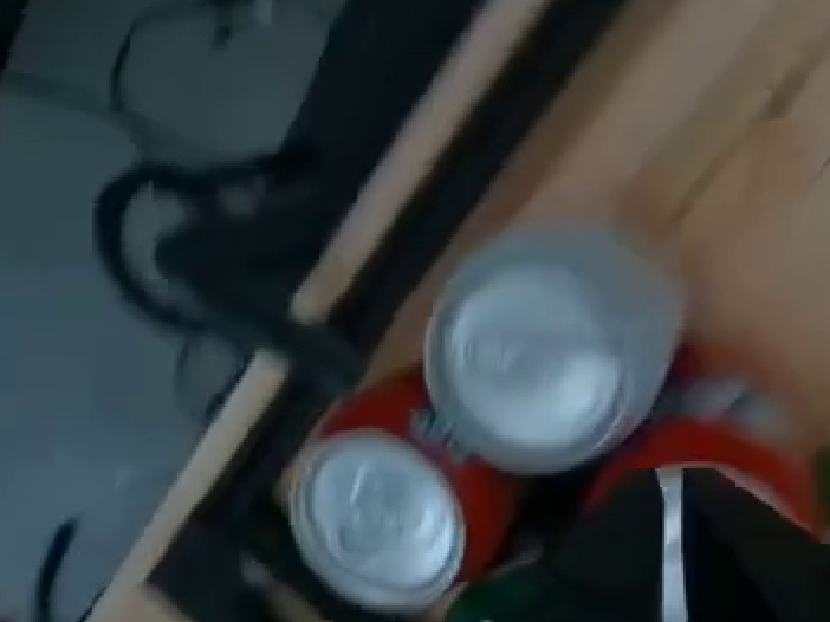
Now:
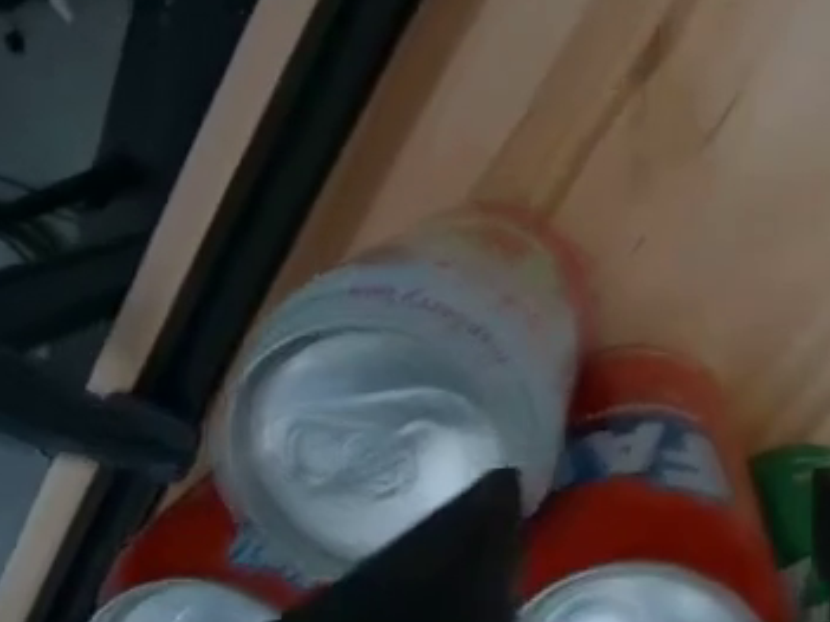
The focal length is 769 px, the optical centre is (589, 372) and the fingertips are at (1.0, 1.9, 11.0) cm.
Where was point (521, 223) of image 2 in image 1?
[652, 229]
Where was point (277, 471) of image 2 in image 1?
[458, 367]
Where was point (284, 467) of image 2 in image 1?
[464, 365]
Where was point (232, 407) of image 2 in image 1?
[433, 321]
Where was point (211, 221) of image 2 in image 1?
[403, 205]
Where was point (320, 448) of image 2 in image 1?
[489, 356]
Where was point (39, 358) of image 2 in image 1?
[253, 290]
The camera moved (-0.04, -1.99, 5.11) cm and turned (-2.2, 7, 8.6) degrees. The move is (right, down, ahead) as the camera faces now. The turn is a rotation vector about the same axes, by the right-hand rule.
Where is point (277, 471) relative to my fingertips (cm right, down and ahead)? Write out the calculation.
Same point in image 1: (458, 367)
Lens distortion: small
With the camera's turn undone = (458, 367) rotated by (2.2, -7, -8.6) degrees = (358, 364)
Parallax in y = 364 - 471 = -107 px
Pixels from centre = 364 - 372 = -8 px
Depth = (focal length · move down - pixels from centre · move ahead) / parallax = (769 · (-1.99) - (-8) · 5.11) / (-107) = (-1530.31 - (-40.88)) / (-107) = -1489.43 / (-107) = 13.9 cm
Right of the camera = (x - centre x) · depth / focal length = (277 - 589) · 13.9 / 769 = -5.6 cm
Down from the camera = (y - centre y) · depth / focal length = (471 - 372) · 13.9 / 769 = 1.8 cm
From the fingertips = (right, down, depth) - fingertips = (-5.6, 1.8, 13.9) - (1.0, 1.9, 11.0) = (-6.6, -0.1, 2.9) cm
If I closed now, would that point be between the fingertips? no
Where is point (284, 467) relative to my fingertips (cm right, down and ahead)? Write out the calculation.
Same point in image 1: (464, 365)
Lens distortion: small
With the camera's turn undone = (464, 365) rotated by (2.2, -7, -8.6) degrees = (363, 361)
Parallax in y = 361 - 467 = -106 px
Pixels from centre = 361 - 372 = -11 px
Depth = (focal length · move down - pixels from centre · move ahead) / parallax = (769 · (-1.99) - (-11) · 5.11) / (-106) = (-1530.31 - (-56.21)) / (-106) = -1474.1 / (-106) = 13.9 cm
Right of the camera = (x - centre x) · depth / focal length = (284 - 589) · 13.9 / 769 = -5.5 cm
Down from the camera = (y - centre y) · depth / focal length = (467 - 372) · 13.9 / 769 = 1.7 cm
From the fingertips = (right, down, depth) - fingertips = (-5.5, 1.7, 13.9) - (1.0, 1.9, 11.0) = (-6.5, -0.2, 2.9) cm
If I closed now, would that point be between the fingertips? no
